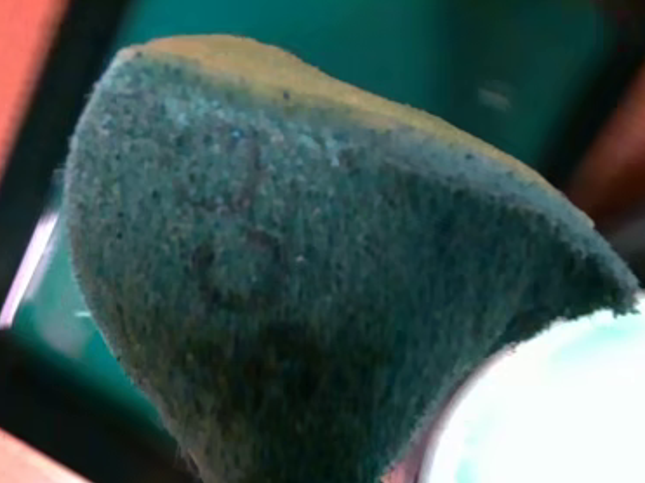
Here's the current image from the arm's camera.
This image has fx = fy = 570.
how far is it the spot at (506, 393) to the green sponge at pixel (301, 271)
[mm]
206

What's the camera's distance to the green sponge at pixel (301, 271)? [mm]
61

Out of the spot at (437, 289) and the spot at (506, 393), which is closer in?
spot at (437, 289)

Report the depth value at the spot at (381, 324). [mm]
62

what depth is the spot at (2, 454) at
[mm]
281

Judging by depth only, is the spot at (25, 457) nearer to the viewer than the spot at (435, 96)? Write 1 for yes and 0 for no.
0

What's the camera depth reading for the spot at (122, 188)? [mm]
65

